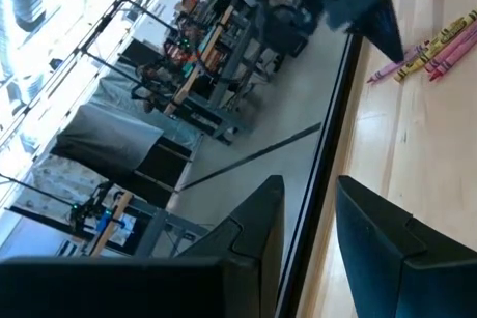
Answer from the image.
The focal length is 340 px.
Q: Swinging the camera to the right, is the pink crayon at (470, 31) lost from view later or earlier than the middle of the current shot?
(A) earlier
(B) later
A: (B)
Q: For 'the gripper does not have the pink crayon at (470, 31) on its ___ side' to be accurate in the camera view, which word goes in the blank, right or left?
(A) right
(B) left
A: (B)
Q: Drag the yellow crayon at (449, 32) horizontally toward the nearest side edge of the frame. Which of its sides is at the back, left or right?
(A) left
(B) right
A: (A)
